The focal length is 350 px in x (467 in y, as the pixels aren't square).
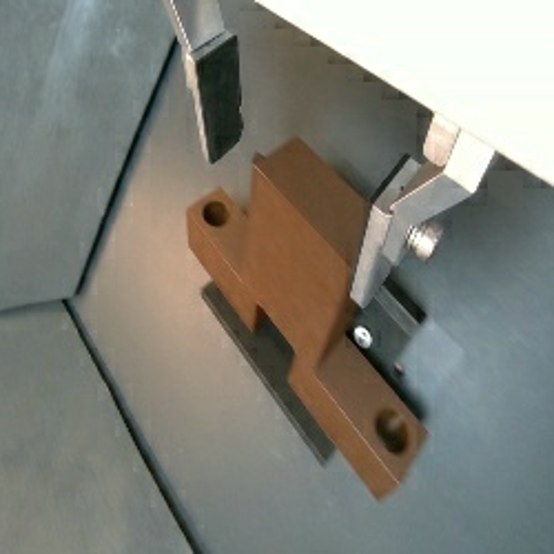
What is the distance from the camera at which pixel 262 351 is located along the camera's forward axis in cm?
23.0

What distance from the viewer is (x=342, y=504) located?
237mm

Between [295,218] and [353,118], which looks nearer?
[295,218]

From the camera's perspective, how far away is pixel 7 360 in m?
0.34

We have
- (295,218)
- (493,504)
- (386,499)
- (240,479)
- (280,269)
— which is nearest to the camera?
(295,218)

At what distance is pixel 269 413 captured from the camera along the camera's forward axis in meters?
0.26

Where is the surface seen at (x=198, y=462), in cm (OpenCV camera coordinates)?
(-6.7, 11.9, 29.4)

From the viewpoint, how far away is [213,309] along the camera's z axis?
242 mm

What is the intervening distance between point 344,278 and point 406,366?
0.330 ft

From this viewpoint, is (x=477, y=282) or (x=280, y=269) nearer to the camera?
(x=280, y=269)

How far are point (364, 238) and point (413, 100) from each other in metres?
0.13

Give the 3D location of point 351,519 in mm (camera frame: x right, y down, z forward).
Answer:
(50, 124, 235)

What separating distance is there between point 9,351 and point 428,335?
1.280 feet

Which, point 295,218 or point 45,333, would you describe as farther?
point 45,333

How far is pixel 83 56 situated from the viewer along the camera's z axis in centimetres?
29.0

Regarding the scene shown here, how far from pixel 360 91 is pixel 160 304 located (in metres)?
0.21

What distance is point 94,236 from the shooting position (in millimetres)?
344

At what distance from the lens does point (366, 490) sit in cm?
23.0

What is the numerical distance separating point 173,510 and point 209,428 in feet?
0.24

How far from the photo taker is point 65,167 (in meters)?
0.32

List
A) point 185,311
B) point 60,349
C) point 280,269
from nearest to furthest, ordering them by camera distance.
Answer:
point 280,269
point 185,311
point 60,349

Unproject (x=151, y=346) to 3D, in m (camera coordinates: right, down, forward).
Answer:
(-0.117, 0.049, 0.319)

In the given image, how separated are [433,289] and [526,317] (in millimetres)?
48
